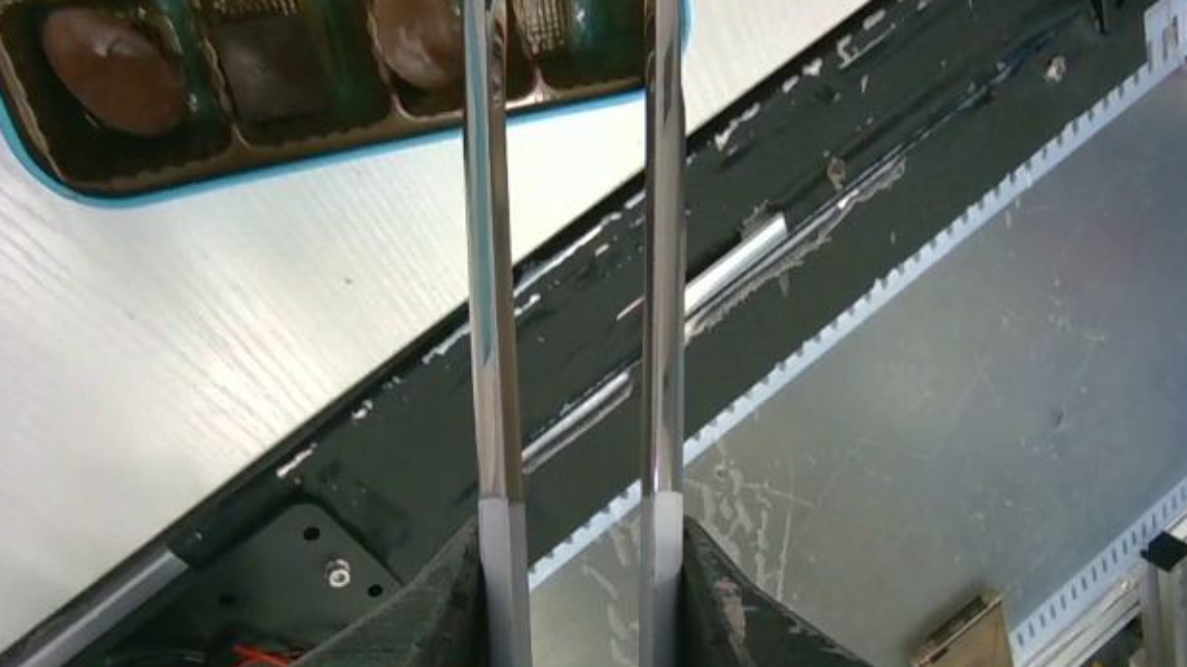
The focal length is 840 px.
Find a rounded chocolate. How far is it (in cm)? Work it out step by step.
Pixel: (120, 77)
Opposite edges: (80, 103), (146, 38)
Size in pixels = √((146 − 80)² + (103 − 38)²) = 93 px
True size ≈ 2.4 cm
Depth = focal length × true size / size in pixels = 840 × 2.4 / 93 = 21.7 cm
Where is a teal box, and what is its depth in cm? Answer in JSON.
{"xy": [187, 74], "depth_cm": 22.9}
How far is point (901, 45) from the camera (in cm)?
35.3
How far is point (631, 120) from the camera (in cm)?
31.4
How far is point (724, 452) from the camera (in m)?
0.406
